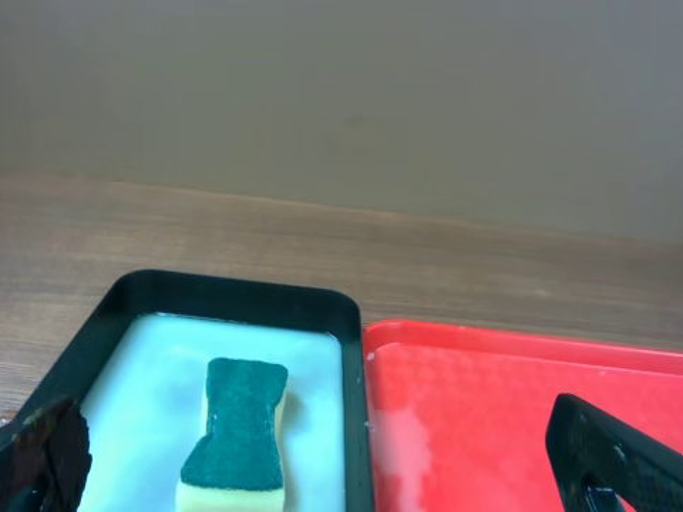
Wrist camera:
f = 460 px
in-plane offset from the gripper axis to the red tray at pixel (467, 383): 11 centimetres to the right, 17 centimetres down
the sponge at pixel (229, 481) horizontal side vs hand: left
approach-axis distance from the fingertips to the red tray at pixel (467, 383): 20 centimetres
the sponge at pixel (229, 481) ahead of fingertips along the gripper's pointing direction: 9 centimetres
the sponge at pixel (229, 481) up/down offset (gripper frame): 13 centimetres down
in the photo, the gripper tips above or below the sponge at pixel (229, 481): above
